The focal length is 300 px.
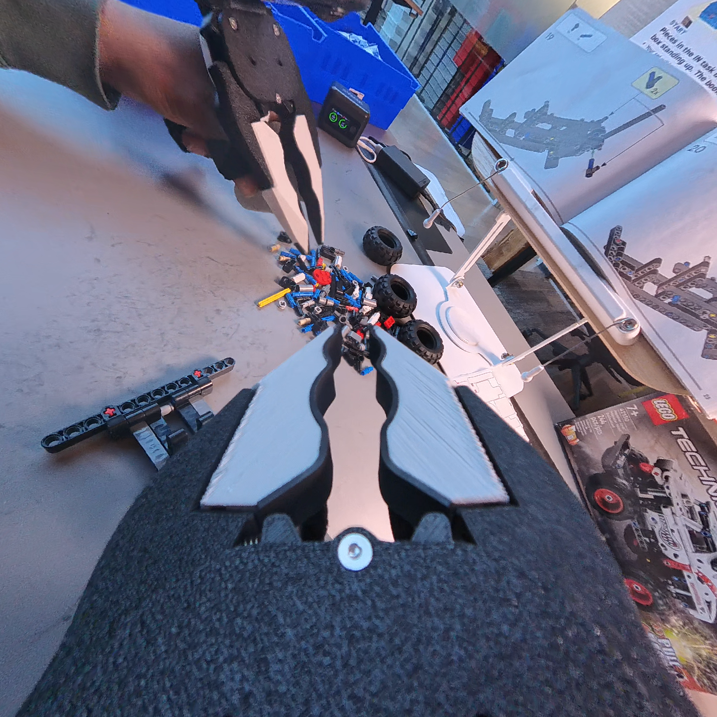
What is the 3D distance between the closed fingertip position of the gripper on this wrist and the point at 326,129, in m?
0.522

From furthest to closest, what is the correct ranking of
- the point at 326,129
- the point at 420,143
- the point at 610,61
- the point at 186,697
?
the point at 420,143, the point at 326,129, the point at 610,61, the point at 186,697

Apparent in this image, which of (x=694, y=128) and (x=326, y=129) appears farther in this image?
(x=326, y=129)

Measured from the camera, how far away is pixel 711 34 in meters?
0.244

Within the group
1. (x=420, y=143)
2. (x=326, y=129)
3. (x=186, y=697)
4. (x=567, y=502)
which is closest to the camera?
(x=186, y=697)

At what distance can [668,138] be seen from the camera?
24.5 cm

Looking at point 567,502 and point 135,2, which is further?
point 135,2

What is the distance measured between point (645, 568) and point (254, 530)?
1.483 ft

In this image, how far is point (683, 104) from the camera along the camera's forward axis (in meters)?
0.239

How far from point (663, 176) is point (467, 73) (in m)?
5.366

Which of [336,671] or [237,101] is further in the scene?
[237,101]

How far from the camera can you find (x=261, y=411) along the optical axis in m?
0.086

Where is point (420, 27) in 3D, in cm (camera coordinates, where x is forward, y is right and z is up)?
(430.8, 88.5, 474.1)

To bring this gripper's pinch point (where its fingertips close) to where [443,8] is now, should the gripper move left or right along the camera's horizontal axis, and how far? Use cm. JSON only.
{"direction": "right", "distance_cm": 114.8}

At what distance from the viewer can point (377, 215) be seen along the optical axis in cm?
47.0

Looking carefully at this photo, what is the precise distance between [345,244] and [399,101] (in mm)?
478

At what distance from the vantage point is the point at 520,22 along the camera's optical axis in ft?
10.918

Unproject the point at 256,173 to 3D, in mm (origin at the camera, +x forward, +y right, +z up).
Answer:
(228, -77, 140)

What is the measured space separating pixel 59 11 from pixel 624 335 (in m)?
0.465

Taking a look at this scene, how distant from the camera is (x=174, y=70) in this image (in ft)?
0.717

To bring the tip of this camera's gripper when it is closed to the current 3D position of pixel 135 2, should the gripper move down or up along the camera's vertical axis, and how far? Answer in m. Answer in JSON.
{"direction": "up", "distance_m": 0.314}

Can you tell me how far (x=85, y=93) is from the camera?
230 millimetres

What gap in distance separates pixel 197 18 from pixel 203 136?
19.1 cm

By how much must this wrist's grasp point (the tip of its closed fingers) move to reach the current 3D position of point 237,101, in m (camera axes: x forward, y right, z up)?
(0.049, -0.081, 0.158)

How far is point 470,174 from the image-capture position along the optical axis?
389.0cm

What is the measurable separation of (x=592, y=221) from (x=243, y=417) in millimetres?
320

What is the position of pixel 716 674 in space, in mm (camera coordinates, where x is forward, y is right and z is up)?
(262, 312, -276)
